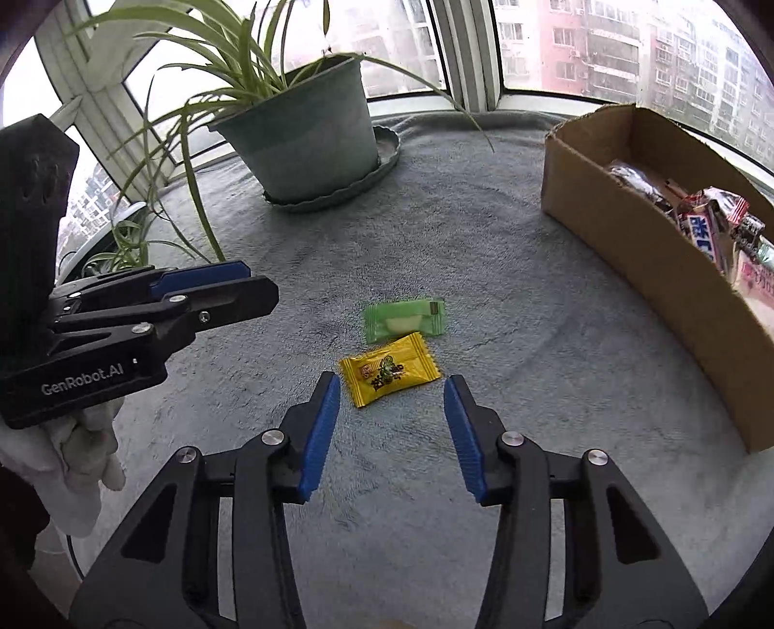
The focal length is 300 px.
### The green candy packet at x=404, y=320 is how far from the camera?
Approximately 169mm.

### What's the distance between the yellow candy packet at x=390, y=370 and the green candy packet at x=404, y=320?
Approximately 33mm.

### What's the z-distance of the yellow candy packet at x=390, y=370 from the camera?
Approximately 149mm.

